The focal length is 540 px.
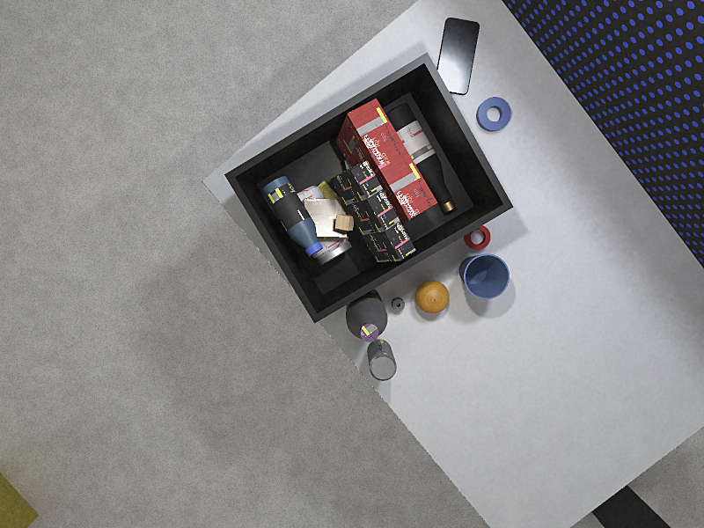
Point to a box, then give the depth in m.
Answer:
(326, 216), 1.000 m

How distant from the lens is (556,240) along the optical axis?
115.8 centimetres

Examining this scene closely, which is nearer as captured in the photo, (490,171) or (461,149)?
(490,171)

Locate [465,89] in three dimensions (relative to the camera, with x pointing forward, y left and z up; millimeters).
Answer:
(1119, -234, 362)

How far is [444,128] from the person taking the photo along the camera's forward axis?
101.7 centimetres

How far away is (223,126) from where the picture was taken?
2023mm

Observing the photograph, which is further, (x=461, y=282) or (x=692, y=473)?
(x=692, y=473)

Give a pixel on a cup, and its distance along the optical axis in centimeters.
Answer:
(485, 275), 115.9 centimeters

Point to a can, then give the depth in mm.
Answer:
[381, 360], 1042 mm

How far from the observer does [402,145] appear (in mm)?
927

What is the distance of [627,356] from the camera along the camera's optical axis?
118.2 centimetres

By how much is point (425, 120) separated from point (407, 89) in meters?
0.08

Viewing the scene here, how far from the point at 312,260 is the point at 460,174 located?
357mm

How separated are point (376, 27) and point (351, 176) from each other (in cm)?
131.7

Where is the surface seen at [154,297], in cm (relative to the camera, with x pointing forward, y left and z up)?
(208.1, 76.1, -12.7)

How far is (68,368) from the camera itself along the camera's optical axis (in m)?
2.10

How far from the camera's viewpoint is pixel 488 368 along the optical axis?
118.2 centimetres

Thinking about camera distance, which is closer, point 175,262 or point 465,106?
point 465,106

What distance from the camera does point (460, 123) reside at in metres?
0.92

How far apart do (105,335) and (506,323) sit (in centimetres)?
159.4
